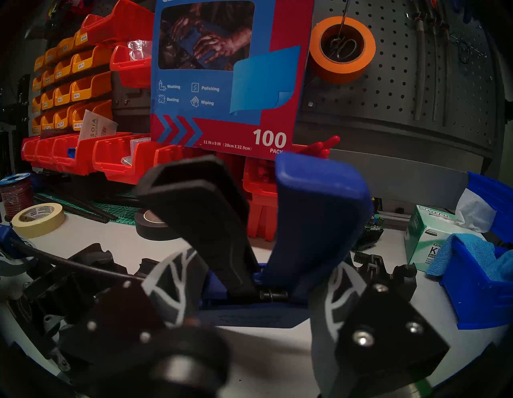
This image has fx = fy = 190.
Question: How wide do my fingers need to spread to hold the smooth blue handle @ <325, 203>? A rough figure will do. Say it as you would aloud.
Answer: Three centimetres.

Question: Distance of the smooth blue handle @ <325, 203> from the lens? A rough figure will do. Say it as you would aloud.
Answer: Six centimetres.

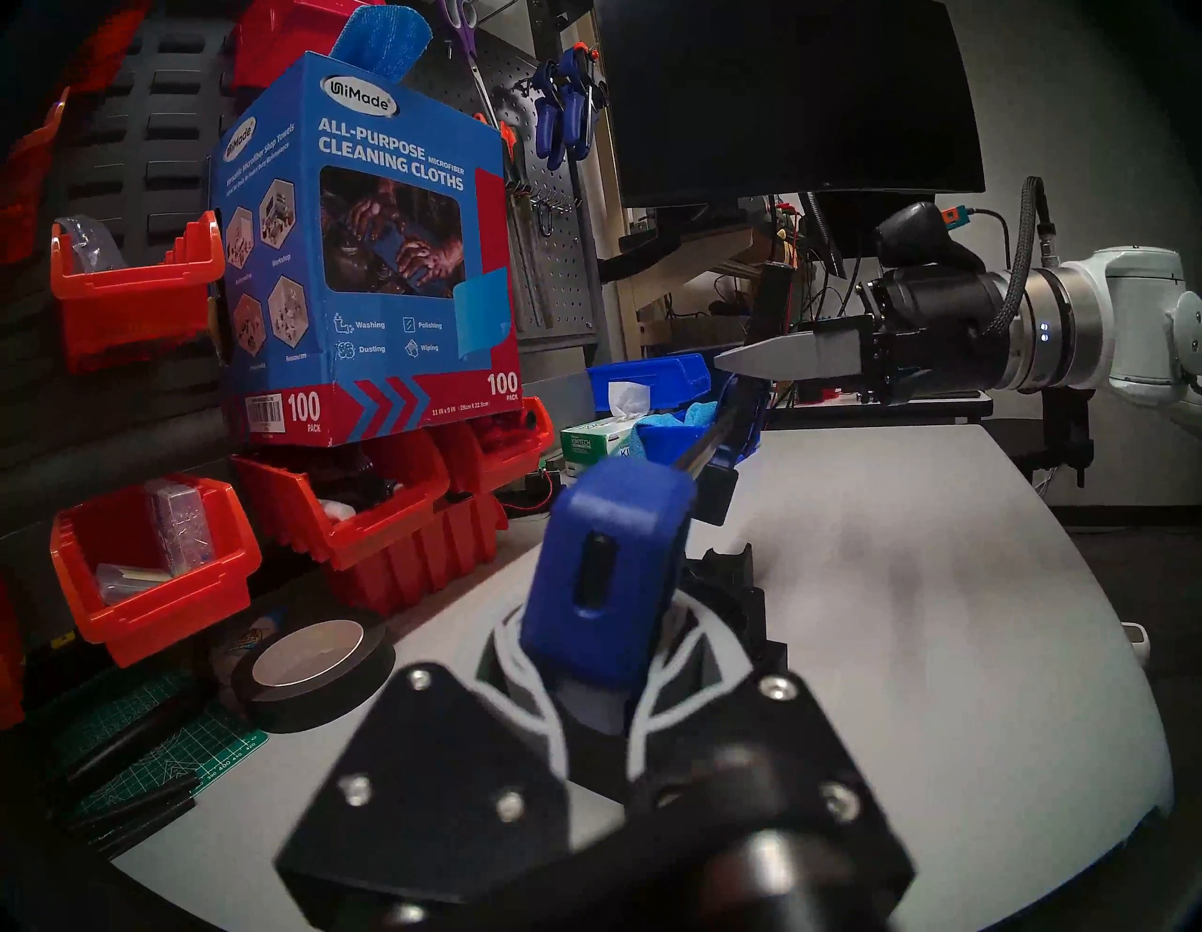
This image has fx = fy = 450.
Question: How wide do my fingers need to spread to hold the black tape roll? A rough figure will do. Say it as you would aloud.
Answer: Ten centimetres.

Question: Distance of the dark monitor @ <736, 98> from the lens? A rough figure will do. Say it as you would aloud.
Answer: Fifty-eight centimetres.

